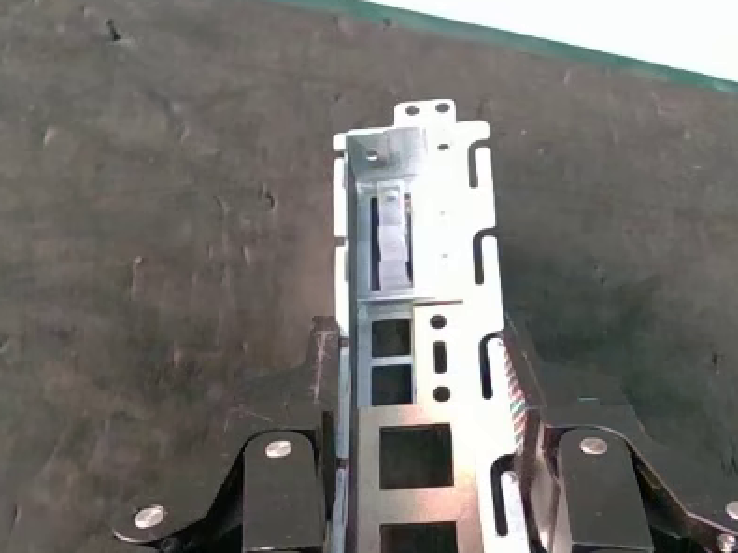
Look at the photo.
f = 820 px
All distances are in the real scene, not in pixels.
### What is the distance between the spot at pixel 628,126 and the spot at pixel 25,514, measured point to point? Roughly is fine.
Just about 0.18 metres.

### What's the depth to the spot at pixel 628,126? Roughly is fine.
About 0.23 metres from the camera.

### The spot at pixel 60,176 is how far from the camera? Roughly is fine.
Around 0.18 metres.

### Say the depth of the spot at pixel 165,286. Roughly is fine.
Depth: 0.17 metres.

### distance from camera to the spot at pixel 735,507? Roughly is fine.
0.10 metres from the camera.

